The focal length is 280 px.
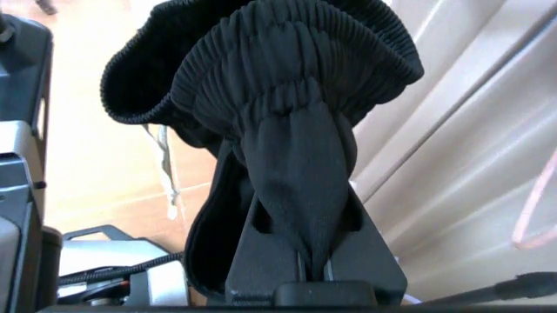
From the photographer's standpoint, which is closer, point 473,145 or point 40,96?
point 40,96

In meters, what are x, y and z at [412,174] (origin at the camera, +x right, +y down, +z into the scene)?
(0.485, 0.072, 1.000)

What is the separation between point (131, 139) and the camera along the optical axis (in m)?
1.303

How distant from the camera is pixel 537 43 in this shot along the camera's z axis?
0.586 m

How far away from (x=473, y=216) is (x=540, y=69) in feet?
1.453

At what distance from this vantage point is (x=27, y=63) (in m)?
0.400

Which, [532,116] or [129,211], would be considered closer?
[532,116]

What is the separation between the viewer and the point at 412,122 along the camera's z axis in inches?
37.11

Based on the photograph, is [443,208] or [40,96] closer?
[40,96]

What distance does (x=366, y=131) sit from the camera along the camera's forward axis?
116.9cm

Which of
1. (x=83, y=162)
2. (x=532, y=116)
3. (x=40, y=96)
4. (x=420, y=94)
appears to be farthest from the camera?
(x=83, y=162)

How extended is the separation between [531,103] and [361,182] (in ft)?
2.452

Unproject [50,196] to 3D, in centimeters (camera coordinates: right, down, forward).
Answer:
(-89.8, 16.8, 110.5)

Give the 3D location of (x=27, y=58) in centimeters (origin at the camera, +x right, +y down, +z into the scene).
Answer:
(-35.9, -13.7, 40.3)

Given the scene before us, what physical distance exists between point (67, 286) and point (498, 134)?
121.6cm

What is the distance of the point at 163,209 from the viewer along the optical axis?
45.43 inches

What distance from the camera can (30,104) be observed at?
370 millimetres

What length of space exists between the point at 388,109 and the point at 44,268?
1.013 metres

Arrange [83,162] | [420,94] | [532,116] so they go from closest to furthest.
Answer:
1. [532,116]
2. [420,94]
3. [83,162]

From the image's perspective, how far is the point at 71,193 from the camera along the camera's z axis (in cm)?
112.6

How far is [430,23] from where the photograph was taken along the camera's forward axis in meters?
0.782

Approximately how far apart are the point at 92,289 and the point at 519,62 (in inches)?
47.62

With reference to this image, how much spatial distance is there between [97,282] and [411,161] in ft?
3.474
